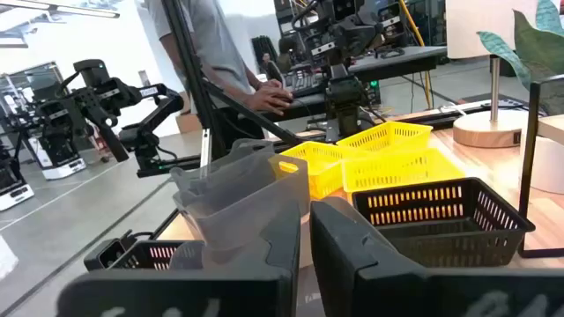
Q: The small green plant at pixel <535, 60> would fall on which page of a book spread, left or right, if the image is printed mirrored?
Options: left | right
A: left
Q: Which half of the photo could be discarded by mistake without losing the part of the black basket at pixel <447, 221>, left or right?
Options: right | left
A: left
